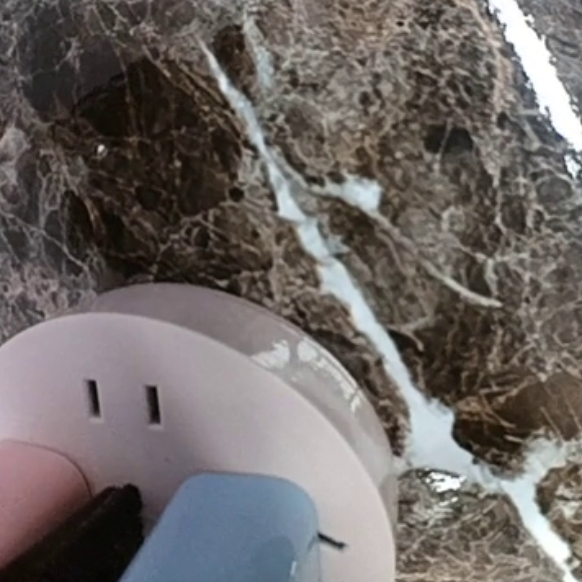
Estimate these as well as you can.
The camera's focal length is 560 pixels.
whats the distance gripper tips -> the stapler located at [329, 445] stapler not found
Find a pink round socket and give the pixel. [183, 406]
